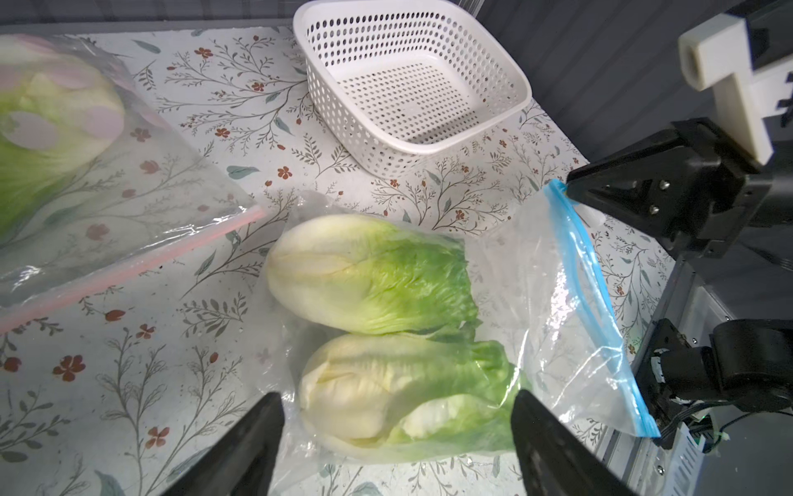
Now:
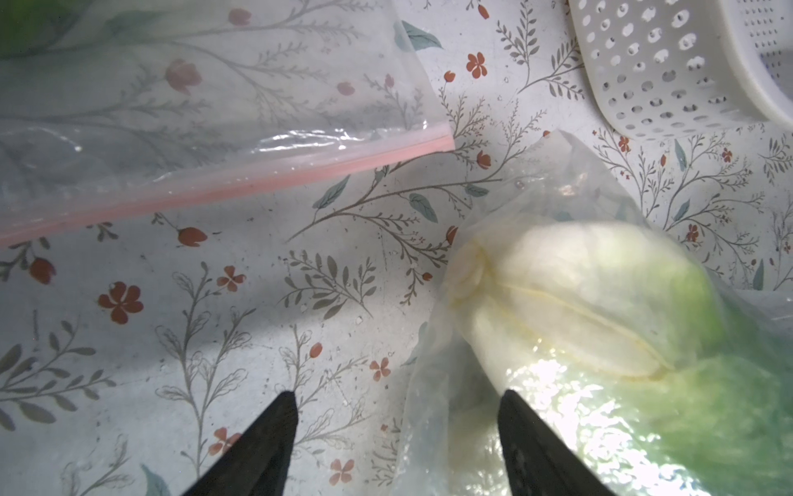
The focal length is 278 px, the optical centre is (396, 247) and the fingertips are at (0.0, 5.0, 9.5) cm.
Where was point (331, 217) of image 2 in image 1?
[208, 277]
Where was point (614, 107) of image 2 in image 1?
[370, 168]
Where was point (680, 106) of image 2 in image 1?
[388, 158]
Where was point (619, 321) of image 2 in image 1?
[329, 253]
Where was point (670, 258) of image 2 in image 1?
[364, 223]
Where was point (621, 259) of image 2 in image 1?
[337, 231]
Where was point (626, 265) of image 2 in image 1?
[336, 232]
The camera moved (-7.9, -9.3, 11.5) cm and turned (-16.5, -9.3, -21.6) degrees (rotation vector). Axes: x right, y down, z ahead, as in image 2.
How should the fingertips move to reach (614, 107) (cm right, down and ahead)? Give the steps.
In image 1: (370, 168)
Lens distortion: small
Corrected for the turn = (370, 168) rotated by (16.5, 9.3, 21.6) degrees = (466, 76)
Parallax in x = 466 - 614 = -148 px
Pixels from centre = 466 - 396 = 70 px
Depth = (focal length * move right - pixels from centre * move ahead) / parallax = (278 * (-7.9) - 70 * 11.5) / (-148) = (-2196.2 - 805) / (-148) = -3001.2 / (-148) = 20.3 cm
Right of the camera ≈ 16.0 cm
Down from the camera ≈ -9.6 cm
Offset = (right, down, depth) - fingertips = (16.0, -9.6, 20.3) - (0.0, 5.0, 9.5) = (16.0, -14.6, 10.8) cm
Is that point where the fingertips would close? no
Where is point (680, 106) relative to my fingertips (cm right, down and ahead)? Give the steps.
In image 1: (388, 158)
Lens distortion: small
Corrected for the turn = (388, 158) rotated by (16.5, 9.3, 21.6) degrees = (491, 70)
Parallax in x = 491 - 680 = -189 px
Pixels from centre = 491 - 396 = 95 px
Depth = (focal length * move right - pixels from centre * move ahead) / parallax = (278 * (-7.9) - 95 * 11.5) / (-189) = (-2196.2 - 1092.5) / (-189) = -3288.7 / (-189) = 17.4 cm
Right of the camera ≈ 17.8 cm
Down from the camera ≈ -8.3 cm
Offset = (right, down, depth) - fingertips = (17.8, -8.3, 17.4) - (0.0, 5.0, 9.5) = (17.8, -13.3, 7.9) cm
Is that point where the fingertips would close? no
